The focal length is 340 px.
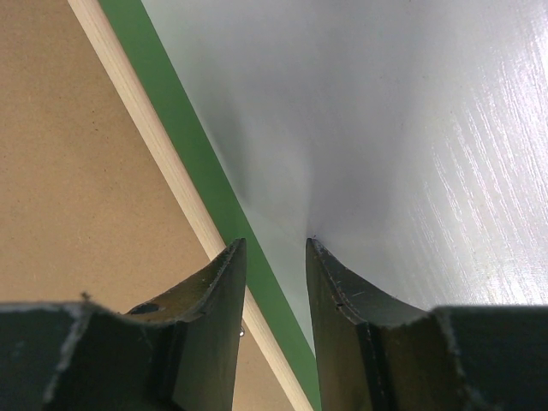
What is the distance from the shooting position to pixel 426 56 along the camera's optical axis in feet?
0.373

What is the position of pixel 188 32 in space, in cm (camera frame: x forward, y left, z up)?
(14.9, 3.8, 7.5)

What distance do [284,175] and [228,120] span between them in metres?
0.038

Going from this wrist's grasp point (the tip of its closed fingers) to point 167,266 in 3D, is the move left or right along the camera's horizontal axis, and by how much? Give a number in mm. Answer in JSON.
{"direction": "left", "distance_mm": 67}

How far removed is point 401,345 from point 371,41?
0.353ft

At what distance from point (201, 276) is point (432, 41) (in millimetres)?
106

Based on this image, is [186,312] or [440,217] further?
[440,217]

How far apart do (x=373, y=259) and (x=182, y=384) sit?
0.118 meters

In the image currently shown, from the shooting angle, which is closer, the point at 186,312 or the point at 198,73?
the point at 186,312

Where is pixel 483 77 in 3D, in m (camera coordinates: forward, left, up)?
(0.109, -0.068, 0.041)

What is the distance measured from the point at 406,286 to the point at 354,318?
4.22 inches

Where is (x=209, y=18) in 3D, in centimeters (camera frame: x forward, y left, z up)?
(14.2, 2.8, 7.7)

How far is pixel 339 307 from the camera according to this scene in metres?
0.076

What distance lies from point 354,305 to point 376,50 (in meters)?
0.090

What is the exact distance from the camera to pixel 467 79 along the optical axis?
0.111 meters

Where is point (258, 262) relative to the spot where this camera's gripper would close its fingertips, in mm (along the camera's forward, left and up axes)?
(37, 9, -16)

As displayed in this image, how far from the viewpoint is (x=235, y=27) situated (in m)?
0.139

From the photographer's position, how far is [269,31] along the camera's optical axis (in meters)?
0.133

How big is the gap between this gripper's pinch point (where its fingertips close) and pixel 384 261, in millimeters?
54

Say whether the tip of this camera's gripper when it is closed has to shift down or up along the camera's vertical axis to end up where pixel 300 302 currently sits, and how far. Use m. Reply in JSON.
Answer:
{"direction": "down", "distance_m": 0.041}

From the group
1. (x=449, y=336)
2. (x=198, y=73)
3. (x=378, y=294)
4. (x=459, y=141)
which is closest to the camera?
(x=449, y=336)

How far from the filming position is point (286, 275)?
192 mm

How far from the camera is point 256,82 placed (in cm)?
14.5

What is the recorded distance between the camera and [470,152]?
12.1 cm

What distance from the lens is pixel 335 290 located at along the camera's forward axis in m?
0.088

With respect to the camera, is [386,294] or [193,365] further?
[386,294]

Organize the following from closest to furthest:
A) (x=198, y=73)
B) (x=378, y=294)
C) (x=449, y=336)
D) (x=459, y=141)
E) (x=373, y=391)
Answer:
1. (x=449, y=336)
2. (x=373, y=391)
3. (x=378, y=294)
4. (x=459, y=141)
5. (x=198, y=73)
